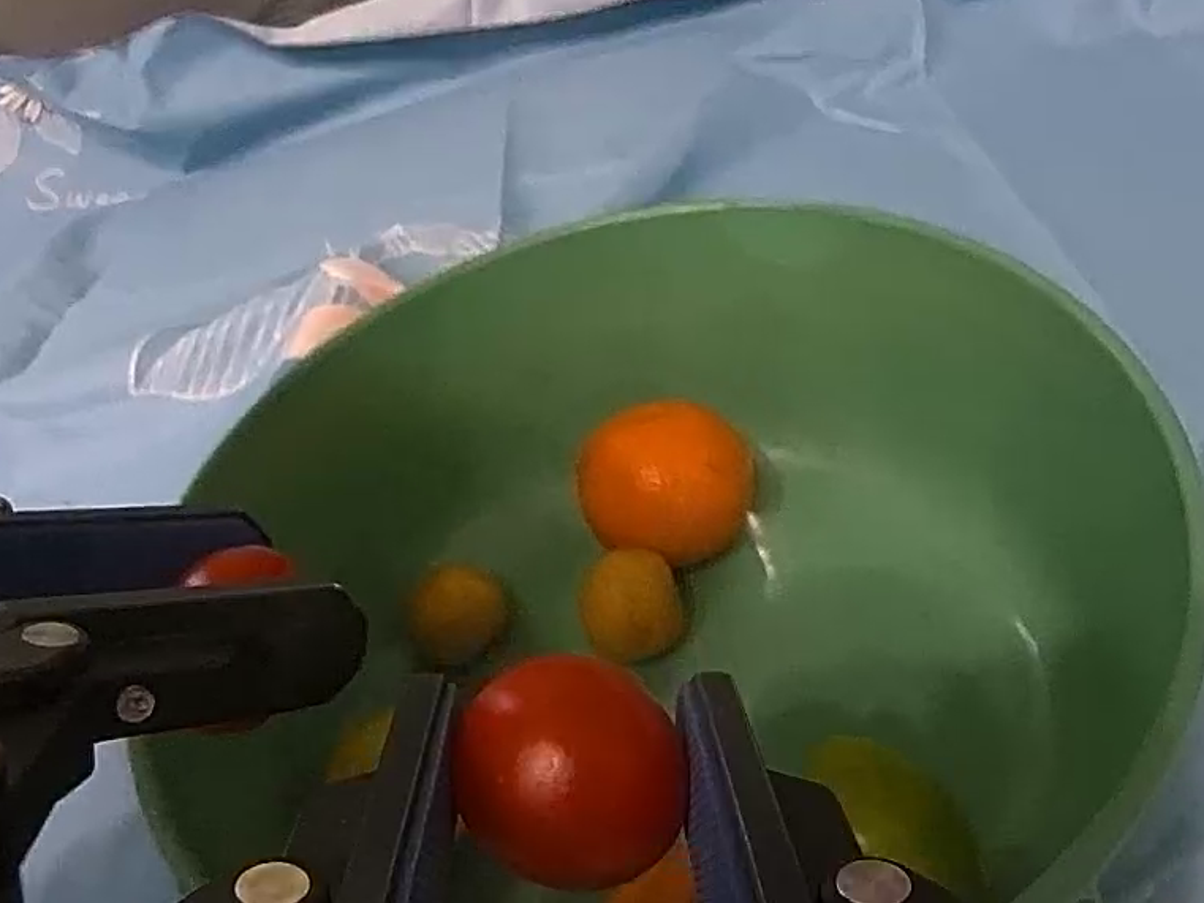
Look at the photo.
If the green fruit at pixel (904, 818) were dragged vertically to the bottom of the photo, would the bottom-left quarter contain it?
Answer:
no
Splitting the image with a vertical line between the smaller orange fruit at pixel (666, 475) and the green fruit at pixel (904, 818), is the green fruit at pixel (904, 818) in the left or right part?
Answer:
right
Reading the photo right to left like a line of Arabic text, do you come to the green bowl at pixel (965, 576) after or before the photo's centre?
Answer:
before
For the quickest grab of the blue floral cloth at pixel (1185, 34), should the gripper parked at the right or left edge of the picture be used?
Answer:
right
